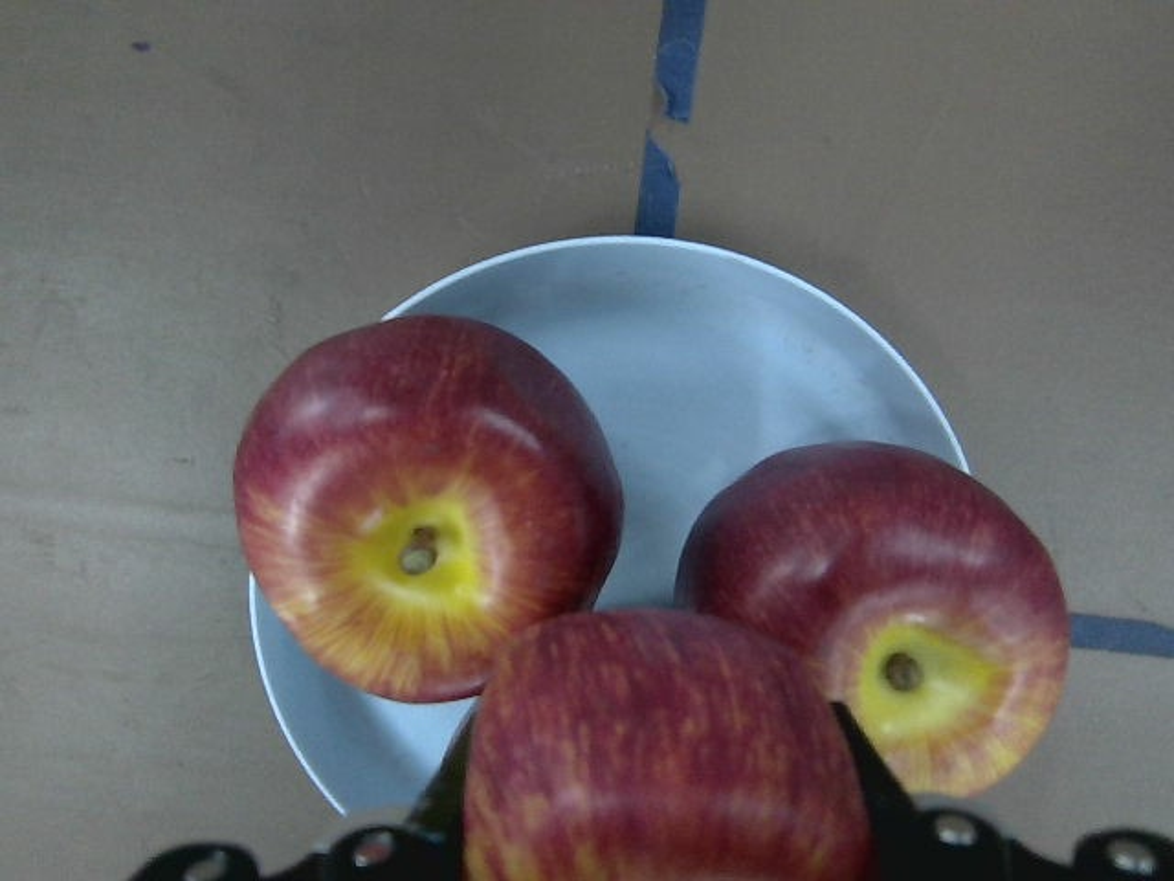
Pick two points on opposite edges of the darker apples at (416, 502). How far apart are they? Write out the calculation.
Actual size: about 7.1 cm
Edges: (276, 611), (570, 383)
Size in pixels = sqrt((570 - 276)^2 + (611 - 383)^2) = 372 px
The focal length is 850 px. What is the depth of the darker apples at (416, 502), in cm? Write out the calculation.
Depth = focal length * actual size / size in pixels = 850 * 7.1 / 372 = 16.2 cm
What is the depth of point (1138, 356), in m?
0.219
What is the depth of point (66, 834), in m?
0.248
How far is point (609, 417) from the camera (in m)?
0.219
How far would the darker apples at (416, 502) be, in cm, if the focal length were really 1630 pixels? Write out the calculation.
Depth = focal length * actual size / size in pixels = 1630 * 7.1 / 372 = 31.1 cm
